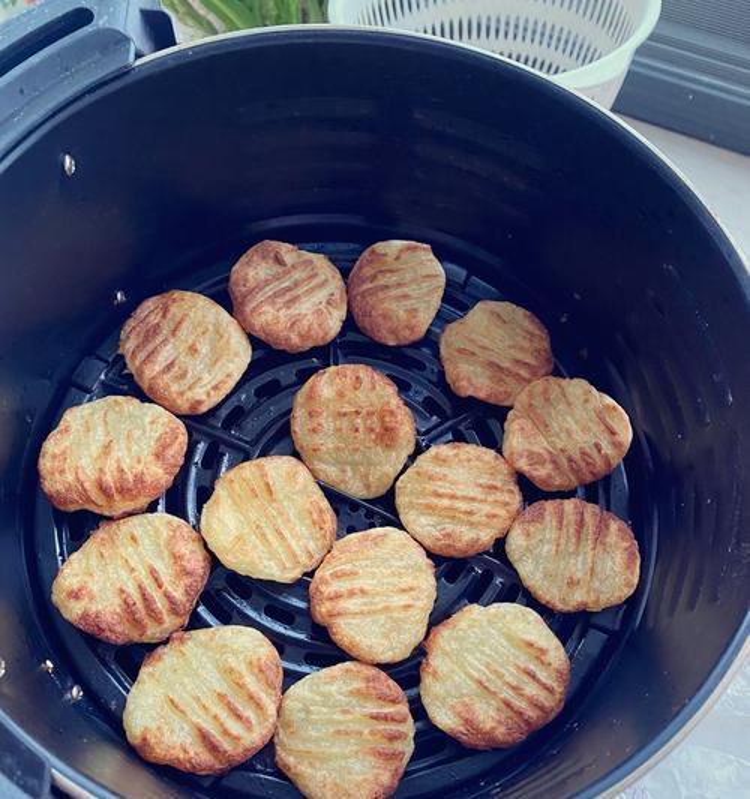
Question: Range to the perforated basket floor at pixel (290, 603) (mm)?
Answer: That's 439 mm.

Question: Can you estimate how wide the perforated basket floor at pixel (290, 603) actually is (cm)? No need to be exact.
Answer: It's about 20 cm across.

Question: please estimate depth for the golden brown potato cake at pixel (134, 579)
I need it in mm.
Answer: About 423 mm from the camera.

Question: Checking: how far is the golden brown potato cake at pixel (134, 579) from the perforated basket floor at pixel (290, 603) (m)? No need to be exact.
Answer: The distance is about 0.05 m.

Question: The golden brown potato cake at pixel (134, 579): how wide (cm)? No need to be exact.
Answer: It's about 5 cm across.

